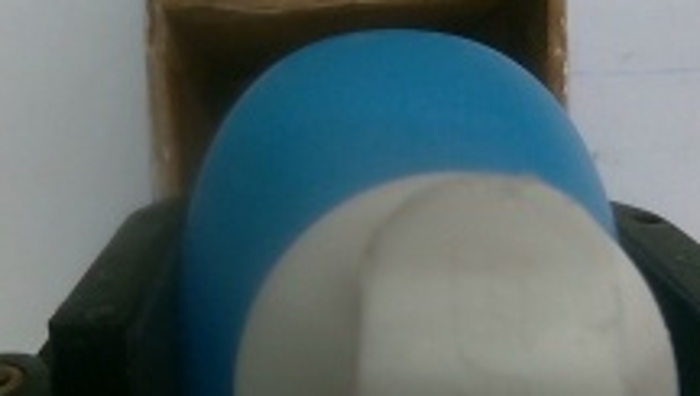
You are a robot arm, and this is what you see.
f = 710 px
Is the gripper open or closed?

Open, with its jaws apart

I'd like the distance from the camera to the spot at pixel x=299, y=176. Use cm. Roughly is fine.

8

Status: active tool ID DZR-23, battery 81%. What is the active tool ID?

DZR-23

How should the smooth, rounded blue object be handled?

Gently, with even pressure on both sides

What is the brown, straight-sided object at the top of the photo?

A cardboard box

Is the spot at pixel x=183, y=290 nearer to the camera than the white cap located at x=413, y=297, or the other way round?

white cap located at x=413, y=297

